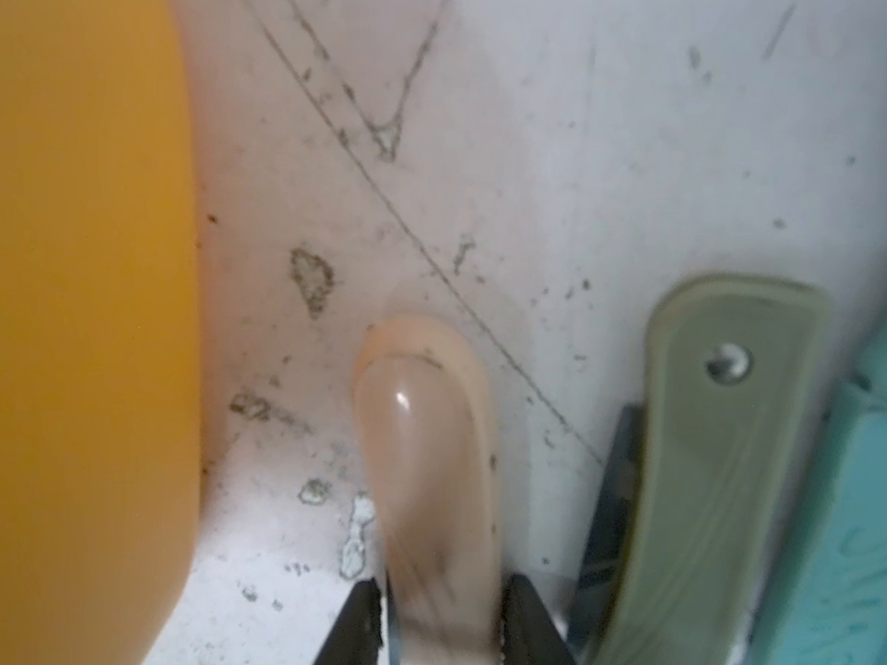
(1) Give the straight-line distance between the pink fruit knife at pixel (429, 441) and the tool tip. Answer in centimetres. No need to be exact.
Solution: 4 cm
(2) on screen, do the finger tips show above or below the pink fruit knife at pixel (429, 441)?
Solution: below
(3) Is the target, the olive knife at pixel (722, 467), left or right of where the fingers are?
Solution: right
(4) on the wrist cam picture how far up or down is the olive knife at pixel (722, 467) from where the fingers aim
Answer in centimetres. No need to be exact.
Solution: 4 cm up
